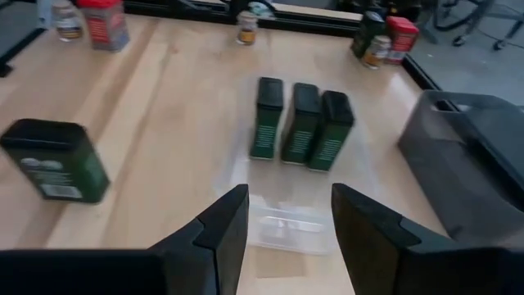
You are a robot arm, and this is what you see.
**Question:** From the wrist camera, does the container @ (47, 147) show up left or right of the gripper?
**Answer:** left

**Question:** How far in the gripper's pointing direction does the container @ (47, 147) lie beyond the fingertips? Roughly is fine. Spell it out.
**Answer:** ten centimetres

